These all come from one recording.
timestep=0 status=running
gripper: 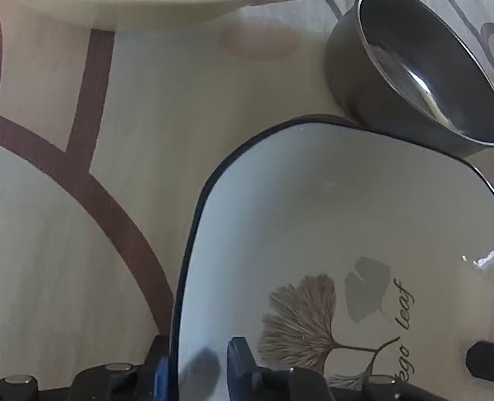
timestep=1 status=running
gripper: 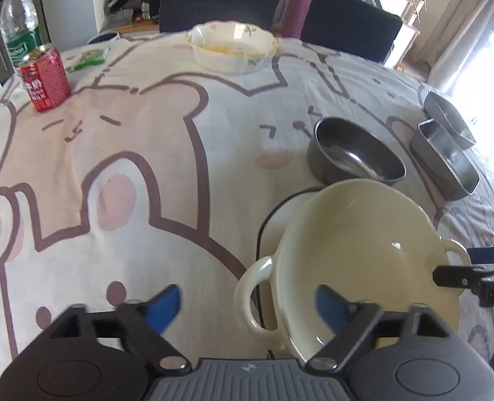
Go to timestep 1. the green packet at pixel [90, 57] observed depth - 352 mm
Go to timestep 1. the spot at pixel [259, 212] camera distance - 244 mm
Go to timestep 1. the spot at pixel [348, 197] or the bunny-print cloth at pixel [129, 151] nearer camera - the spot at pixel [348, 197]
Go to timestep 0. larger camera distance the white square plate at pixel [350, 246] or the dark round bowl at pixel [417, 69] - the dark round bowl
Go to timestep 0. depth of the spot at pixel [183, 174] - 193 mm
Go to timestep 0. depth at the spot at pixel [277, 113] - 223 mm
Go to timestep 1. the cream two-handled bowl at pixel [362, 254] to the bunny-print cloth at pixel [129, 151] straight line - 255 mm
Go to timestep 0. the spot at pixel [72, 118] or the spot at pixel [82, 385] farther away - the spot at pixel [72, 118]
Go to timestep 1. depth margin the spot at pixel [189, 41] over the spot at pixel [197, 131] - 44 mm
